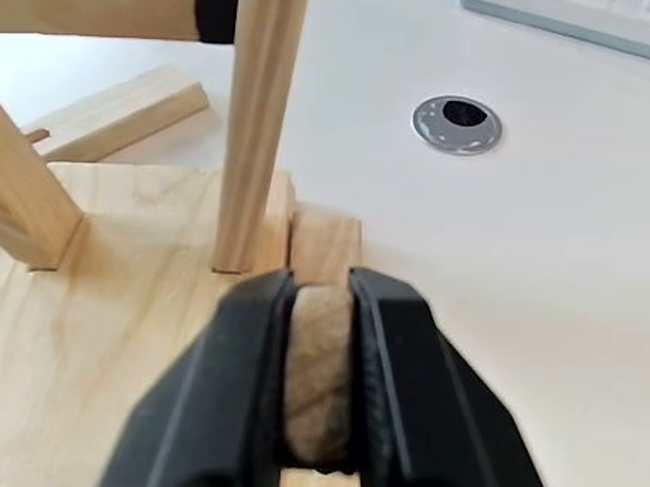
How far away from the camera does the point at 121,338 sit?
17.3 cm

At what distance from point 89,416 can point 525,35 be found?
403mm

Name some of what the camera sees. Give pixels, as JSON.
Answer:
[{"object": "cable grommet", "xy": [459, 121]}]

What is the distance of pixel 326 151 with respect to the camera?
291 mm

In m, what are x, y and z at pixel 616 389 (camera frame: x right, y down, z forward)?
(0.126, 0.064, 0.200)

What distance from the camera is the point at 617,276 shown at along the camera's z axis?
0.237 m

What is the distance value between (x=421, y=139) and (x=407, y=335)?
0.816 feet

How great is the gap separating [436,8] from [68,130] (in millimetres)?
313

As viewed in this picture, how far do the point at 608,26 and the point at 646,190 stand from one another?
16.6 centimetres

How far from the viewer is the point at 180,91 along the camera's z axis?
0.298m

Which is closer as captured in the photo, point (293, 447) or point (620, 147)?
point (293, 447)

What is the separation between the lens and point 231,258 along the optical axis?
0.171 meters

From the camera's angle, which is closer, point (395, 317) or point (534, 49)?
point (395, 317)

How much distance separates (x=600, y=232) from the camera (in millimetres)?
255

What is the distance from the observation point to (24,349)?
17.0 centimetres

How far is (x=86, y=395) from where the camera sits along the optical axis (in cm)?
15.8

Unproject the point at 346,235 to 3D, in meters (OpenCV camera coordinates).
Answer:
(0.011, -0.004, 0.230)
